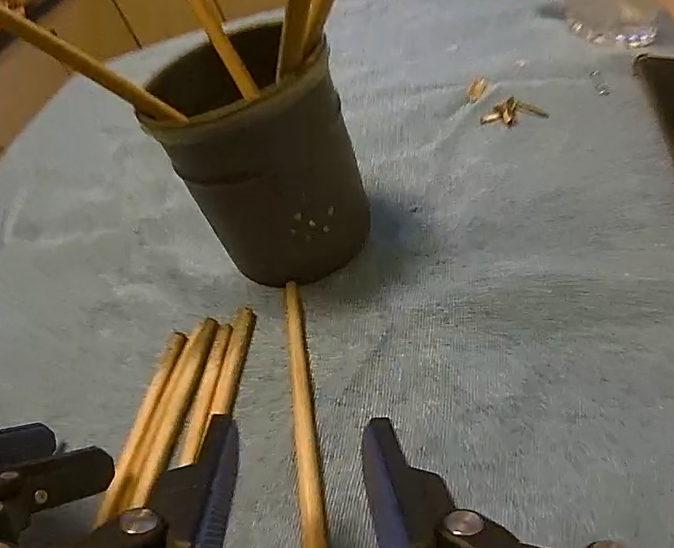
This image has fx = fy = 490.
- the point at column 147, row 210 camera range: 297 mm
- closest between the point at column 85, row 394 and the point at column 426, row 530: The point at column 426, row 530
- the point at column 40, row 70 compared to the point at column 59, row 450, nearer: The point at column 59, row 450
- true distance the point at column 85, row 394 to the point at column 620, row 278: 255 mm
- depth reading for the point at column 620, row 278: 186 mm
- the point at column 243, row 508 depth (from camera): 166 mm
